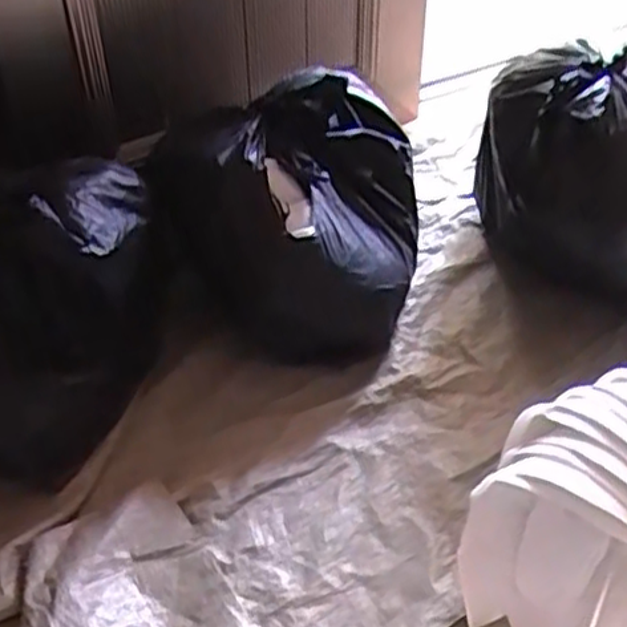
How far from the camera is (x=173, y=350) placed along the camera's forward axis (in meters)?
1.09

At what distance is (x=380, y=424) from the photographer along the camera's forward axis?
1079 millimetres

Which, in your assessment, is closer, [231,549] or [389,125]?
[231,549]

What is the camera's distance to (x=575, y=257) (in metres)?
1.15

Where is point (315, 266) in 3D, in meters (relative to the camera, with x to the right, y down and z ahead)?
(0.002, -0.060, 1.083)

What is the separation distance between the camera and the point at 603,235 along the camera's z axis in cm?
112.7

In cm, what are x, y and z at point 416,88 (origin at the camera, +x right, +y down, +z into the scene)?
(19.9, -43.7, 166.1)

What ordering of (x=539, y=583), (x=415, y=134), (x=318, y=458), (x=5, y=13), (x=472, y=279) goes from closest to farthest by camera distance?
(x=539, y=583), (x=318, y=458), (x=5, y=13), (x=472, y=279), (x=415, y=134)

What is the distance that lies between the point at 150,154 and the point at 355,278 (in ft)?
1.21

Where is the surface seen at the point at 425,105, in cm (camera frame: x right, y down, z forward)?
(22.4, -41.6, 171.3)

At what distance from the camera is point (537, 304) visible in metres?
1.20

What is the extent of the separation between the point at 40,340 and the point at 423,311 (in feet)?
1.84

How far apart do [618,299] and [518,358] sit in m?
0.15

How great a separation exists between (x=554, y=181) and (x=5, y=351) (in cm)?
73.6

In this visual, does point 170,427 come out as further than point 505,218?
No

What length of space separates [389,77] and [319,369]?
68.6cm

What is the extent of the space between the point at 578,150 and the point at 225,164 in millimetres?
462

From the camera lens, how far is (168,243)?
3.387 feet

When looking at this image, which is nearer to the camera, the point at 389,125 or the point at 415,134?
the point at 389,125

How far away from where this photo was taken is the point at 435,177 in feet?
5.03

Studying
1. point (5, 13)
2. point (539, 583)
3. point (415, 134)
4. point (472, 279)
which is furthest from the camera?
point (415, 134)

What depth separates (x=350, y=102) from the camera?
45.66 inches

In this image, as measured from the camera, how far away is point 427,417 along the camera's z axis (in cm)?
109.3
